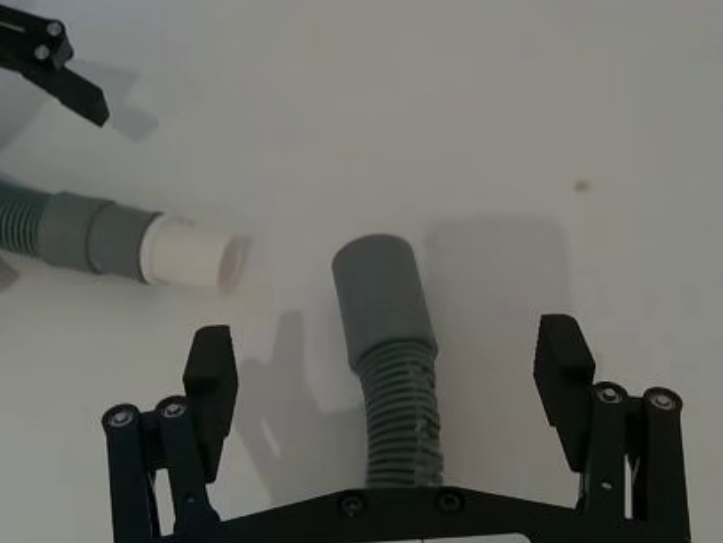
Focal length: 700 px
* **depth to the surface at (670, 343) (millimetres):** 216
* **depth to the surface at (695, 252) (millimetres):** 230
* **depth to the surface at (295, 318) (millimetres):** 234
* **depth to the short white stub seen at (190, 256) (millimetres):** 222
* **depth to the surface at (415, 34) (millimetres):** 291
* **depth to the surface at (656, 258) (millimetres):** 230
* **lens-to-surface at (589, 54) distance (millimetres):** 276
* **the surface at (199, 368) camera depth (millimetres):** 158
